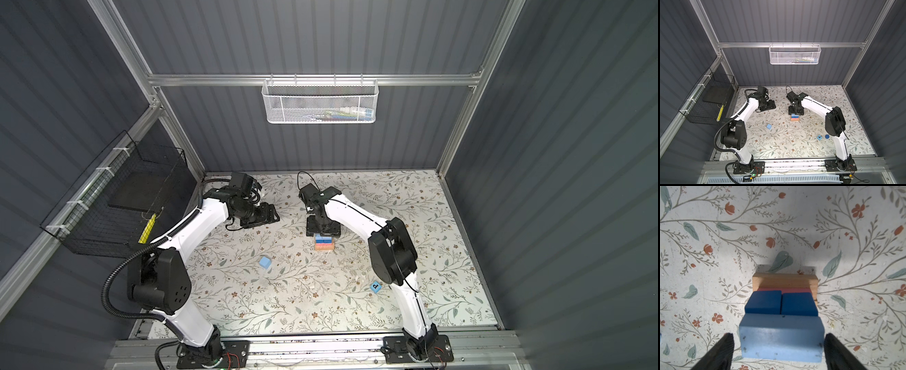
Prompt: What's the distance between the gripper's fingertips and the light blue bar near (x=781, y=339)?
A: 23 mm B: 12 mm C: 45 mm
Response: B

